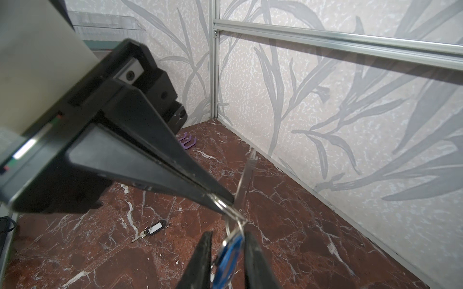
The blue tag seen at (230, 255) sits 1.3 cm from the gripper's fingertips.
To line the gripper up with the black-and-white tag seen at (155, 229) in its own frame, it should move 17.2 cm to the left and 26.9 cm down.
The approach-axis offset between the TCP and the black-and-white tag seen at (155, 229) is 21.5 cm.
